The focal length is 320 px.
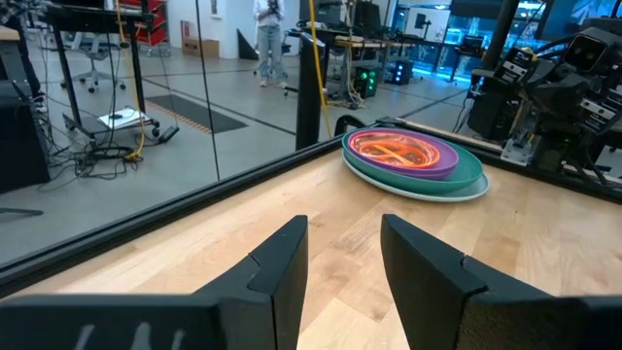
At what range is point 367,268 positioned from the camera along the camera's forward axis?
34.5 centimetres

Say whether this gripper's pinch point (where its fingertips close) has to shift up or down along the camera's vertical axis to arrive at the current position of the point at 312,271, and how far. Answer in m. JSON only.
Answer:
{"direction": "down", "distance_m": 0.080}

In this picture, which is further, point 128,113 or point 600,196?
point 128,113

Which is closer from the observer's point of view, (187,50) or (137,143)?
(137,143)

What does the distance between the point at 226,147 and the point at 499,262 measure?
9.046ft

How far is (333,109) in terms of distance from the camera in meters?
4.29

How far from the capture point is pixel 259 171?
0.49m

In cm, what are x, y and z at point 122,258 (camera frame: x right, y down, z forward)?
(-19.5, 8.2, 32.0)

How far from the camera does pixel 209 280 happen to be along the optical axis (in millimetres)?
307

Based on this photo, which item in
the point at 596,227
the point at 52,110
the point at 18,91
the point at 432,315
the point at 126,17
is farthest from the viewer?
the point at 52,110

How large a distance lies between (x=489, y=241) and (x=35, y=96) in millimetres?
2600

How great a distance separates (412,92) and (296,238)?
18.509ft

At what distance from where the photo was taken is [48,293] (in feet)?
0.90

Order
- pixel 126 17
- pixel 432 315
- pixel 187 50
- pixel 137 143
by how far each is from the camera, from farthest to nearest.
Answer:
pixel 187 50 > pixel 137 143 > pixel 126 17 > pixel 432 315

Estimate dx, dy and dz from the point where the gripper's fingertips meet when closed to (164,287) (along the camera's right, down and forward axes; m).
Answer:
(-0.149, 0.083, 0.183)

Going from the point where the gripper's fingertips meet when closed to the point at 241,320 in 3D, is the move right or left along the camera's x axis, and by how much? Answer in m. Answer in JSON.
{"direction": "left", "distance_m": 0.020}

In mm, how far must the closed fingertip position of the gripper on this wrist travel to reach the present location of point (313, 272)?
236

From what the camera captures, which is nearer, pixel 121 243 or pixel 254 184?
pixel 121 243

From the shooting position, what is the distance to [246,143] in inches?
119.40

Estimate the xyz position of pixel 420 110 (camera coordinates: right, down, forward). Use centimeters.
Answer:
(147.4, -93.8, 433.7)

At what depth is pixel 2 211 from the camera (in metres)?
1.76

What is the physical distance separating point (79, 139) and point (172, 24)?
454.5 centimetres

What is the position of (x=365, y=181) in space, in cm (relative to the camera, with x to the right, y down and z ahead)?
(8.9, 0.5, 53.8)

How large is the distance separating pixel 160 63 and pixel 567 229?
6.30 m

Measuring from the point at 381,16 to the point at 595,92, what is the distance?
4.81 m

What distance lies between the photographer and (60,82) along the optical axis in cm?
350.6

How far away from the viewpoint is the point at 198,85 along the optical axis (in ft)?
15.99
